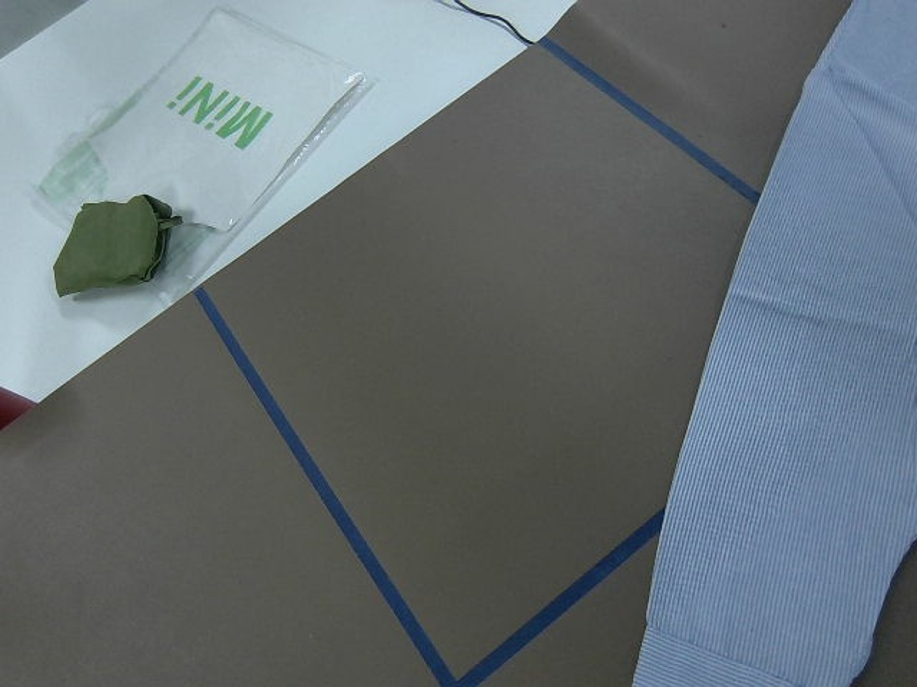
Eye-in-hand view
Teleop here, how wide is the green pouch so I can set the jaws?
12.5 cm
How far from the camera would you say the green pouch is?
72.6 cm
